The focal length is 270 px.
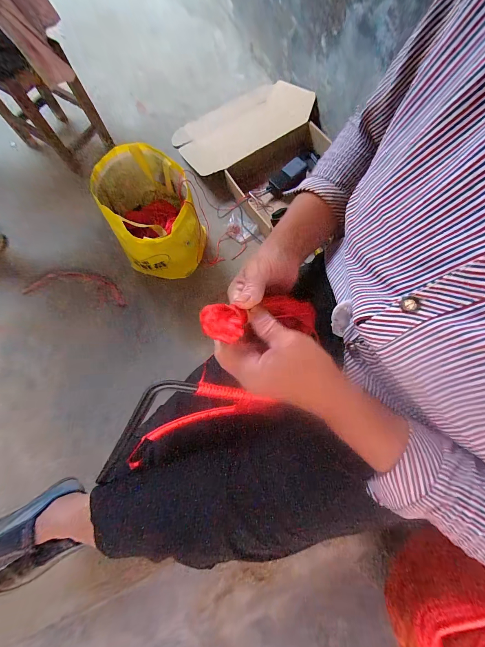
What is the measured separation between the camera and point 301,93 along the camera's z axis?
80.9 cm

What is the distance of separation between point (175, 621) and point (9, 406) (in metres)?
0.681

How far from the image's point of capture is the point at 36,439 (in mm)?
695

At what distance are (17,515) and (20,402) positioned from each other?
12.45 inches

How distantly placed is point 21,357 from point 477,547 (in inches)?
39.48

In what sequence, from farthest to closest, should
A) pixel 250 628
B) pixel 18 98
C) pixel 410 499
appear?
1. pixel 18 98
2. pixel 250 628
3. pixel 410 499

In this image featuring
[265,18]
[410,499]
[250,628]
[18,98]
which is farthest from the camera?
[265,18]

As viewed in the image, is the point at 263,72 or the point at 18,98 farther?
the point at 263,72

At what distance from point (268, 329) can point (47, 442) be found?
29.56 inches

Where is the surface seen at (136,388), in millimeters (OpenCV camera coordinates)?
(-285, 173, 712)

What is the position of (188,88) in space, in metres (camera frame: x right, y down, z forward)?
(-0.220, -0.965, 1.090)

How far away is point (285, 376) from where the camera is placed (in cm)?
24.6

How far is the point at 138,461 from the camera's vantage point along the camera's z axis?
409mm

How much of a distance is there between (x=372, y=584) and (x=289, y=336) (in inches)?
32.13

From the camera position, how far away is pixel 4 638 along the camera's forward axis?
602mm

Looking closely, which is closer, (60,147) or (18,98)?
(18,98)

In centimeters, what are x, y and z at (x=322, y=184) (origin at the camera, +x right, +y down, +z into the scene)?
(10.1, -17.4, 33.2)

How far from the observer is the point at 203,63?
100.8 cm

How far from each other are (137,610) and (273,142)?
1304 mm

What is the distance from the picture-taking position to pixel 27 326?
80.7 cm

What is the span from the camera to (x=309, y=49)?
0.831 meters

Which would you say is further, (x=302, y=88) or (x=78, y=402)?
(x=302, y=88)

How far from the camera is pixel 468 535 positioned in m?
0.212
